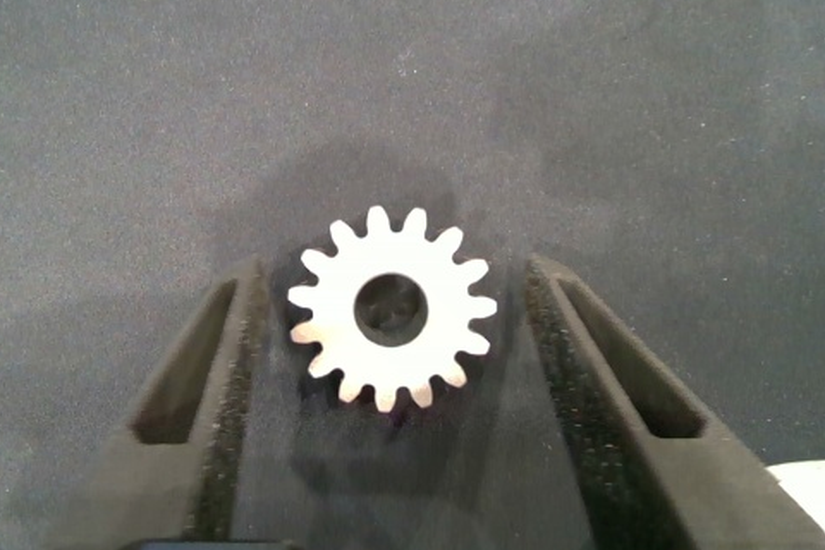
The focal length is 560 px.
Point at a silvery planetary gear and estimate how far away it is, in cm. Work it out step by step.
Location: (385, 253)
Endpoints: (313, 315), (491, 299)
Apparent span = √((491 - 313)² + (315 - 299)²) = 179 px
Physical span ≈ 3.7 cm
Distance = focal length · physical span / apparent span = 560 · 3.7 / 179 = 11.6 cm
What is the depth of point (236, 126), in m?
0.14
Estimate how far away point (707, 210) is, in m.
0.13
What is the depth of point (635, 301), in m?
0.13
